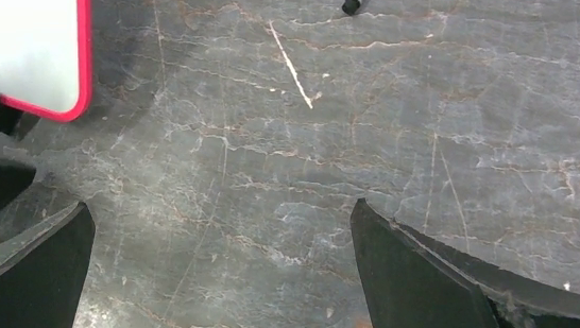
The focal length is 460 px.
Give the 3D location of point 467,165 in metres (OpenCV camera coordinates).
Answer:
(0.101, 0.001, 0.280)

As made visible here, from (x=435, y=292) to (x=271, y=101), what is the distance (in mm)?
216

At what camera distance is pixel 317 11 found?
31.1 centimetres

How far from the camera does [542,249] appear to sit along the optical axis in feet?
0.874

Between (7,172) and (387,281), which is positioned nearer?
(387,281)

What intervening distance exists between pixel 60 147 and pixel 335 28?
20.1 cm

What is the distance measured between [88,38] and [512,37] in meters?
0.253

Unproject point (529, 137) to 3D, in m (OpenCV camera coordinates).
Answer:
(0.135, -0.015, 0.282)

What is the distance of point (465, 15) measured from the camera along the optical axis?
0.304 meters

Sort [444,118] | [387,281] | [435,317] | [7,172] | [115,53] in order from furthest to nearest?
[115,53] > [444,118] > [7,172] > [387,281] > [435,317]

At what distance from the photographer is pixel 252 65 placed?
303mm

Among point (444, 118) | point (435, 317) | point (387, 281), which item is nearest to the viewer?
point (435, 317)

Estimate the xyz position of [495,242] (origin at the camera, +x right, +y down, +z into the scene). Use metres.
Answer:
(0.111, 0.043, 0.268)

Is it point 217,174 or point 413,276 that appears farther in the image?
point 217,174

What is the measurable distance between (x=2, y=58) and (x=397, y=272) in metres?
0.269

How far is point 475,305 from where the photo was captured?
80mm

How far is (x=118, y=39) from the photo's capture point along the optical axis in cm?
31.4

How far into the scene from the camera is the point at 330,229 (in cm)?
27.3

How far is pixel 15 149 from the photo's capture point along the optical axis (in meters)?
0.297

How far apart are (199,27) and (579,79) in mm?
235

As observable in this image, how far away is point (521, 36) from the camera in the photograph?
299 millimetres

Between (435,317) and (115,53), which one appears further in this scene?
(115,53)

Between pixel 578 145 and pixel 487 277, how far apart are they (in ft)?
0.744
